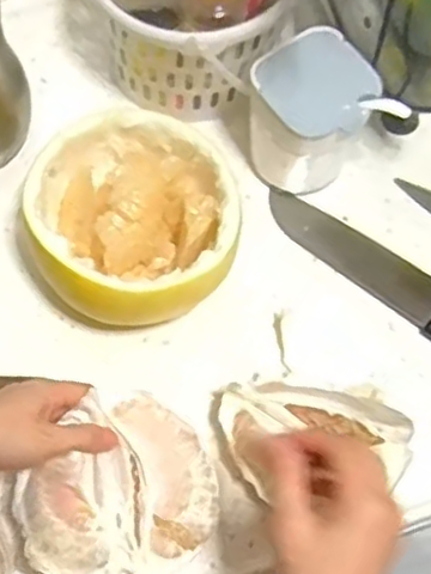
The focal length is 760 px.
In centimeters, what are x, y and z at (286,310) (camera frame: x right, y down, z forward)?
(5.6, 2.0, 62.3)

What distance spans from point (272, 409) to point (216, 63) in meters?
0.275

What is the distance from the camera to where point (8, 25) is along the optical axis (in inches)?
28.71

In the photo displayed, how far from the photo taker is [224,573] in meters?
0.542

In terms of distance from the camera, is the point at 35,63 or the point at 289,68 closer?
the point at 289,68

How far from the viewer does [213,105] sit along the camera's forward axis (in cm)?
68.3

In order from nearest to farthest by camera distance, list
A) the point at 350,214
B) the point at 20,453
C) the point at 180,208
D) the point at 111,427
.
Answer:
the point at 20,453 < the point at 111,427 < the point at 180,208 < the point at 350,214

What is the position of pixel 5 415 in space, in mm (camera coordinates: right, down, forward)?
(-131, 80, 460)

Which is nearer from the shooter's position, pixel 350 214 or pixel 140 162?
pixel 140 162

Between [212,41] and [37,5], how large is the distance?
0.228 metres

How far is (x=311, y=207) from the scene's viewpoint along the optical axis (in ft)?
2.222

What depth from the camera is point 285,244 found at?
0.659 meters

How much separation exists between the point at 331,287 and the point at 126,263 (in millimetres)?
171

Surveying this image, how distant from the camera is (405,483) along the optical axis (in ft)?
1.883

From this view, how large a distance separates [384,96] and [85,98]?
0.270 m

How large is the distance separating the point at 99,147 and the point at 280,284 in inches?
7.21

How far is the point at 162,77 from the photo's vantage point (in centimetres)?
65.6

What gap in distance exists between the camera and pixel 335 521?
16.01 inches

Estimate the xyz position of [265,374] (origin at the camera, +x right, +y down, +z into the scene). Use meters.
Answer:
(0.038, 0.069, 0.599)

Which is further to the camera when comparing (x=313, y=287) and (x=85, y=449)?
(x=313, y=287)

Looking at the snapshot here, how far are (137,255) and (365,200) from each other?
210 mm

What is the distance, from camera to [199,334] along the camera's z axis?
61.6 cm

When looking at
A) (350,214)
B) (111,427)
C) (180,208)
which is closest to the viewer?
(111,427)
